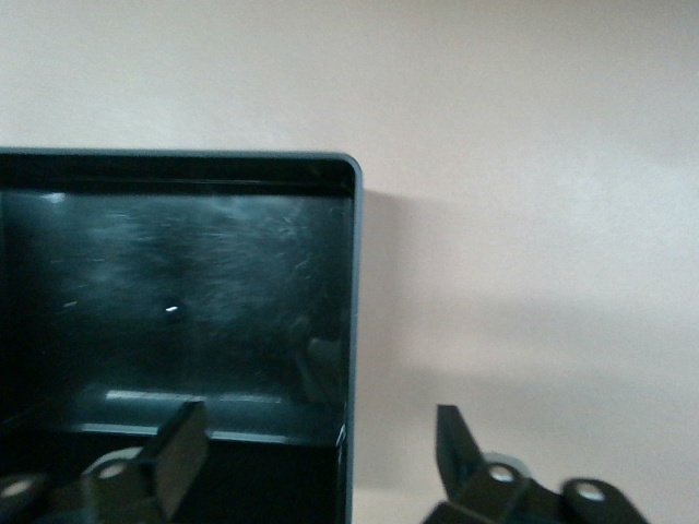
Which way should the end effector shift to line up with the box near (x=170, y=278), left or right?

left

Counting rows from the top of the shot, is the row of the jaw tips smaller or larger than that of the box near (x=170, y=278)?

larger

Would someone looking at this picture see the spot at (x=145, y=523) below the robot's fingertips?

yes

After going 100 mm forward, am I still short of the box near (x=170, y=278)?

yes

